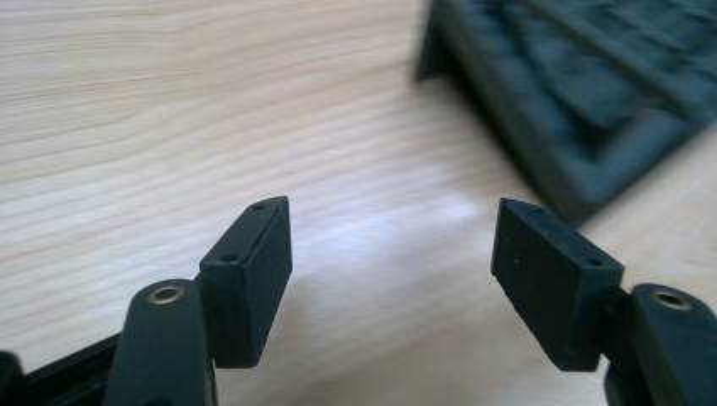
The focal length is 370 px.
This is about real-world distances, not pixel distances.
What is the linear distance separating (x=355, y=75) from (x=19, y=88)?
0.140m

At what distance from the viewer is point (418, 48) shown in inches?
6.05

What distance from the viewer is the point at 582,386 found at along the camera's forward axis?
11.2 centimetres

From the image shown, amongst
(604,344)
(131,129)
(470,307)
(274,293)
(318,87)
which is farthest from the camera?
(318,87)

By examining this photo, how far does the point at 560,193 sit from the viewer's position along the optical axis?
0.128 metres

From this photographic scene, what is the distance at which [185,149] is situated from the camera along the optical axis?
0.143 metres

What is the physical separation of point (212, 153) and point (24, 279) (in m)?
0.071

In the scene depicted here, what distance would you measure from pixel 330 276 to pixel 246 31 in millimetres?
130

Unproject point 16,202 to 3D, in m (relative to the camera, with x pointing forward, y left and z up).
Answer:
(0.126, 0.118, 0.000)

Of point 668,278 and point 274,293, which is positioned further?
point 668,278

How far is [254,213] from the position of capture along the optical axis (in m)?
0.087

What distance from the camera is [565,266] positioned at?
66 millimetres

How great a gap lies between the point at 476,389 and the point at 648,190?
113 mm

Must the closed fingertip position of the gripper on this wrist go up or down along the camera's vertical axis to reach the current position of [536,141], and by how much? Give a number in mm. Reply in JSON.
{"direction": "up", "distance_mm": 29}

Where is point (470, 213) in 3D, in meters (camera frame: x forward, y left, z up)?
(0.140, -0.043, -0.004)

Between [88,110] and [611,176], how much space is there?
0.196 m

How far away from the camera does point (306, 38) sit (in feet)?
0.591

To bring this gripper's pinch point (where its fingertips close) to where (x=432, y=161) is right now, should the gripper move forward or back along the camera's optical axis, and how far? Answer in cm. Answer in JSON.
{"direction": "forward", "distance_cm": 3.7}

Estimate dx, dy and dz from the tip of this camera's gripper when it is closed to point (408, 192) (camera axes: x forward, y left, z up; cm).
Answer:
(2.9, -1.0, 1.2)

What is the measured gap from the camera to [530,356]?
115mm

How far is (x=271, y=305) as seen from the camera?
8.3cm

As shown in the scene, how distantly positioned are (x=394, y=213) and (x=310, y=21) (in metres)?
0.116

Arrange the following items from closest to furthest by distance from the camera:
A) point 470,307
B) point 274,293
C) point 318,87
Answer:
1. point 274,293
2. point 470,307
3. point 318,87

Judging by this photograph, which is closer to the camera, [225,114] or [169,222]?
[169,222]

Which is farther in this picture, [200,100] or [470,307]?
[200,100]

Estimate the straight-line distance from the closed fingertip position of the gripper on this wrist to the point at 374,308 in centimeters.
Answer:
2.8

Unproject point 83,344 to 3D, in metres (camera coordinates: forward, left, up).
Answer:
(0.107, 0.081, -0.041)
